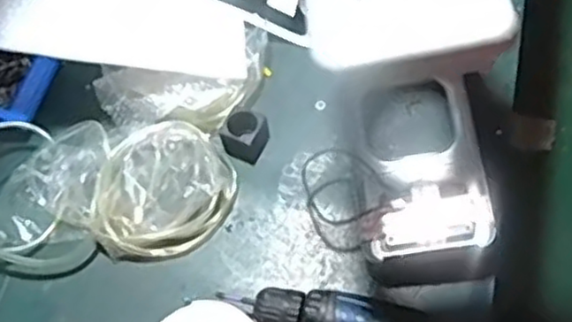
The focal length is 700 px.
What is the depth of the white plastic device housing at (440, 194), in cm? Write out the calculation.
Opposite edges: (439, 77), (460, 281)
Real size ~ 23.2 cm
Size in pixels = sqrt((460 - 439)**2 + (281 - 77)**2) = 205 px
Distance = focal length * real size / size in pixels = 700 * 23.2 / 205 = 79.2 cm
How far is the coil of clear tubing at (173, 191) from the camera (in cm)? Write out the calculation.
Opposite edges: (96, 190), (237, 190)
Real size ~ 15.7 cm
Size in pixels = 237 - 96 = 141 px
Distance = focal length * real size / size in pixels = 700 * 15.7 / 141 = 77.9 cm
